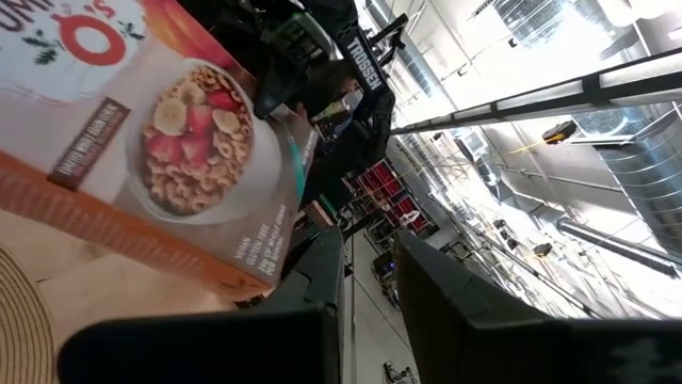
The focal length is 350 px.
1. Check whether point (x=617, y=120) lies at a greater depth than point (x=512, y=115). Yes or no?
No.
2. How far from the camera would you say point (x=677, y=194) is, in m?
2.24
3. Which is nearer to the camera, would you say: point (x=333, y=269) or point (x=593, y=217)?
point (x=333, y=269)
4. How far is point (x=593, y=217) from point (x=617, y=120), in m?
2.00
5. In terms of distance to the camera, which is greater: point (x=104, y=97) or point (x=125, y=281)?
point (x=125, y=281)
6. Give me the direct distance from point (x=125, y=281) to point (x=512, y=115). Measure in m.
2.79
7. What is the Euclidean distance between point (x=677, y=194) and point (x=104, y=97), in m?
3.12
